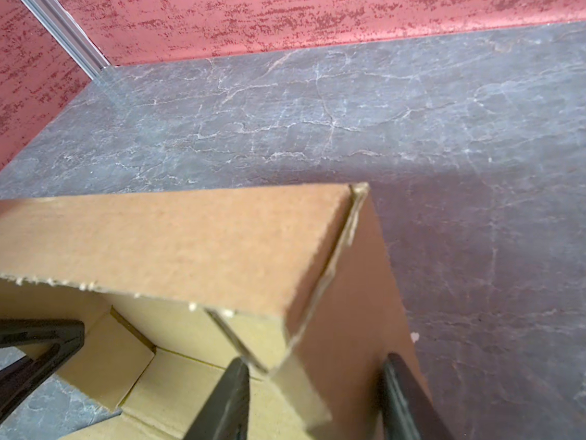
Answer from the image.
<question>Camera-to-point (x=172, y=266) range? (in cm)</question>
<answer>9.3 cm.</answer>
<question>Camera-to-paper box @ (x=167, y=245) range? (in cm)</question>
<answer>10.0 cm.</answer>
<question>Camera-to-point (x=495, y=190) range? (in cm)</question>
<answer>22.8 cm.</answer>
